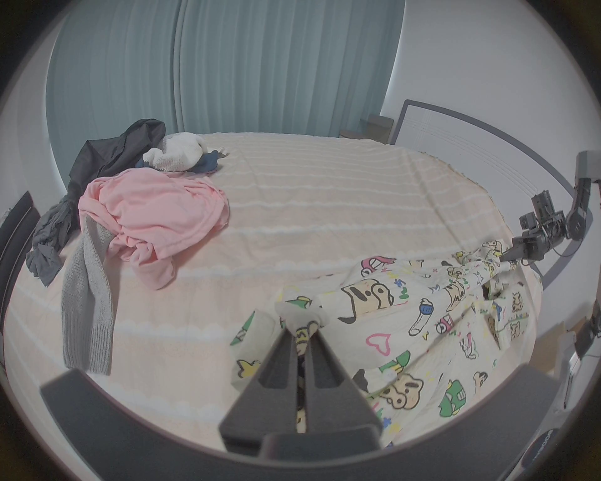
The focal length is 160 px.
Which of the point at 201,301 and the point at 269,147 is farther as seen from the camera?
the point at 269,147

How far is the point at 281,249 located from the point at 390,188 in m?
0.436

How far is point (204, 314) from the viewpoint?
0.152 meters

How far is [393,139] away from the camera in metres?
1.136

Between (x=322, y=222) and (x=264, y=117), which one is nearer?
(x=322, y=222)

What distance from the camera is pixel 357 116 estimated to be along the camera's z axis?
128.7cm

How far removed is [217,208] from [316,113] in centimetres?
138.6

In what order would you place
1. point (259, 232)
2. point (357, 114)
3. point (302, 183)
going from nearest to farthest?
point (259, 232) < point (302, 183) < point (357, 114)

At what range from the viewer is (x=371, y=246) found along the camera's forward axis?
263 mm

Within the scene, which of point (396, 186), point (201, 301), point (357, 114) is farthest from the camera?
point (357, 114)

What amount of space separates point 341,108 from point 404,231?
1.473 meters

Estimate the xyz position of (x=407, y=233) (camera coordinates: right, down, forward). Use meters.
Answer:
(0.228, -0.016, 0.306)

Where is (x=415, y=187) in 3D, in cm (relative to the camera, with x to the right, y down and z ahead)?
(43.1, -19.6, 50.8)

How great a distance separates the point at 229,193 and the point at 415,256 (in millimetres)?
397

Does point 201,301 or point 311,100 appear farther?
point 311,100

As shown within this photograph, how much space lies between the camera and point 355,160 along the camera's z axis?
65.3cm

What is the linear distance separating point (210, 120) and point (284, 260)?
4.465 ft

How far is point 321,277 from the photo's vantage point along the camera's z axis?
0.672 ft

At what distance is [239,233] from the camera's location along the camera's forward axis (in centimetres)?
24.7

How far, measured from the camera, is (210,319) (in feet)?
0.492

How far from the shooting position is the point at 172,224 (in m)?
0.183

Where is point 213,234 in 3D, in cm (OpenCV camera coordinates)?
(-13.7, -0.9, 23.7)

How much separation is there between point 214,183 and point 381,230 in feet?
1.279
